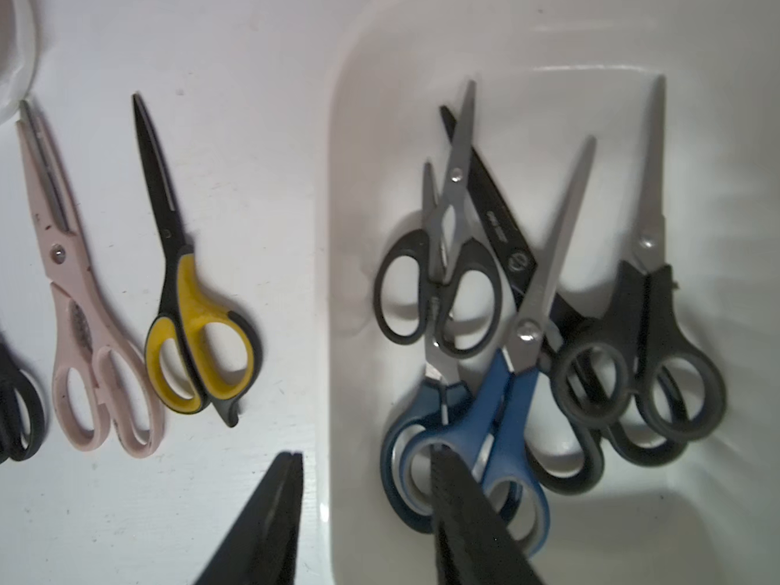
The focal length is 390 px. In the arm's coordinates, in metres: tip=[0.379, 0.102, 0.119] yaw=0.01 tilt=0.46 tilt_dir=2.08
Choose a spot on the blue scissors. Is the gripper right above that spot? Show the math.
Blue scissors: at (495, 417)
Going straight down, the gripper lands at: (406, 348)
Offset right in the picture ~ 0.041 m
Offset up in the picture ~ -0.024 m
Picture right, in the arm's axes = (cos(yaw), sin(yaw)) = (cos(0.01), sin(0.01)) = (1.000, 0.010)
Picture up, in the arm's axes = (-sin(yaw), cos(yaw)) = (-0.010, 1.000)
Move = offset right * picture right + offset up * picture up = 0.041 * (1.000, 0.010) + (-0.024) * (-0.010, 1.000) = (0.041, -0.024) m
New position = tip + move = (0.379, 0.102) + (0.041, -0.024) = (0.420, 0.078) m
Distance to move = sqrt(0.041**2 + (-0.024)**2) = 0.048 m
Lined up (within 0.02 m)? 0.048 >= 0.02, so no
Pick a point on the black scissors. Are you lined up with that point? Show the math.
Black scissors: at (634, 334)
Going straight down, the gripper lands at: (406, 348)
Offset right in the picture ~ 0.095 m
Offset up in the picture ~ 0.014 m
Picture right, in the arm's axes = (cos(yaw), sin(yaw)) = (cos(0.01), sin(0.01)) = (1.000, 0.010)
Picture up, in the arm's axes = (-sin(yaw), cos(yaw)) = (-0.010, 1.000)
Move = offset right * picture right + offset up * picture up = 0.095 * (1.000, 0.010) + 0.014 * (-0.010, 1.000) = (0.095, 0.015) m
New position = tip + move = (0.379, 0.102) + (0.095, 0.015) = (0.474, 0.117) m
Distance to move = sqrt(0.095**2 + 0.015**2) = 0.096 m
Lined up (within 0.02 m)? 0.096 >= 0.02, so no
